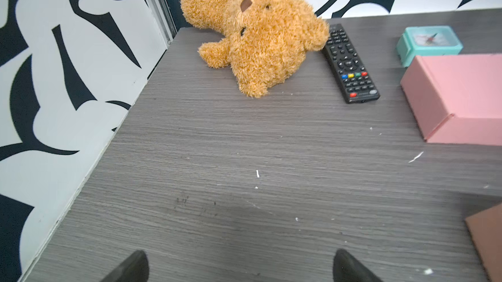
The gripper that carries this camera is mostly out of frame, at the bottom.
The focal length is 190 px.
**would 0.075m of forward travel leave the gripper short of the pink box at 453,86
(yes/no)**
yes

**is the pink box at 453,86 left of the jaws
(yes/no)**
no

